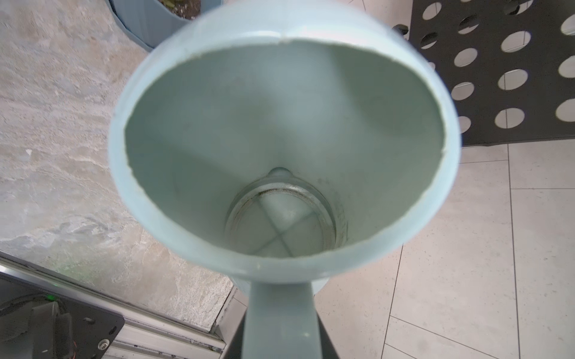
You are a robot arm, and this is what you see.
Prompt: how far is pixel (502, 346) from pixel (511, 248) in real life
Tell me briefly.
Response: That's roughly 12.4 cm.

Prompt: How far from the camera would you say pixel (459, 192) is? Tell me briefly.
Response: Maybe 36.6 cm.

Prompt: What's the distance to pixel (508, 225) from the camera position? Tell me briefly.
Response: About 30.2 cm from the camera.

Prompt: What is the distance between pixel (459, 192) and pixel (511, 239), measured point to point? Tell me briefly.
Response: Estimated: 9.7 cm.

Prompt: How much more remote from the camera is pixel (236, 313) than pixel (499, 36)? Tell me briefly.
Response: Around 21.5 cm deeper.

